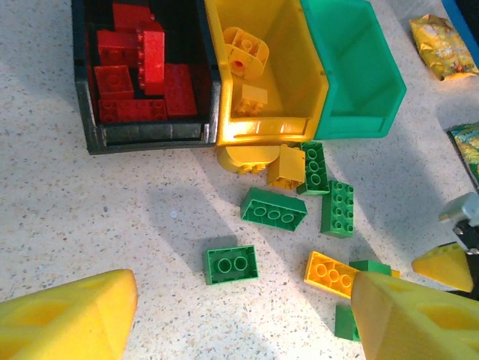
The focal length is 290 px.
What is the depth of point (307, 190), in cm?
32.9
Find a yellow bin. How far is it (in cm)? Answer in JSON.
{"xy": [293, 78], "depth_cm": 35.5}
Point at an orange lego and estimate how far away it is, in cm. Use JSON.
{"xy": [326, 274], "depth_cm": 31.0}
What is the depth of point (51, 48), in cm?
30.6
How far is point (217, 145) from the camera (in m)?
0.304
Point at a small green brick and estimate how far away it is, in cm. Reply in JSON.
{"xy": [338, 211], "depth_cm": 33.9}
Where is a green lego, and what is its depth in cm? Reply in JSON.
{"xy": [277, 210], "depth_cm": 30.4}
